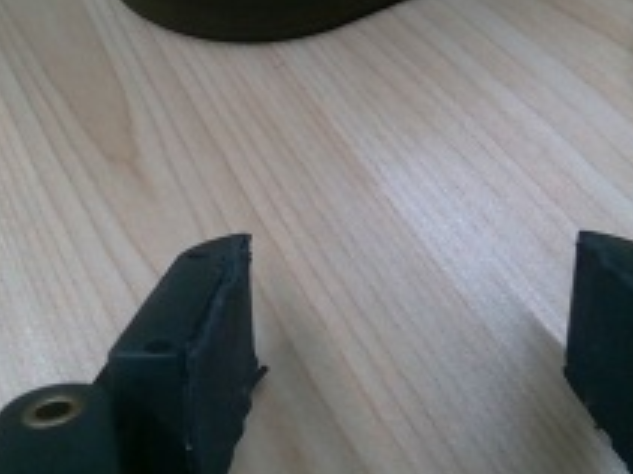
Question: Let me know the depth of the spot at (x=604, y=211). [inches]
Answer: about 4.7 inches

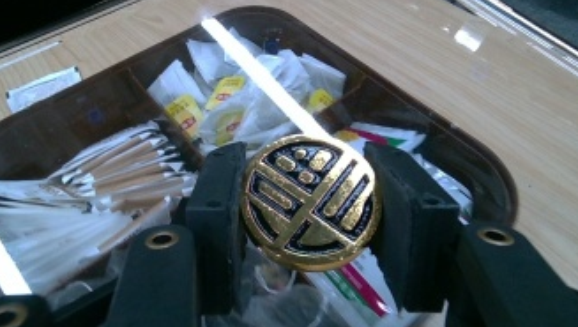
Question: Let me know the depth of the lid @ (x=463, y=39). [inches]
Answer: about 14.9 inches

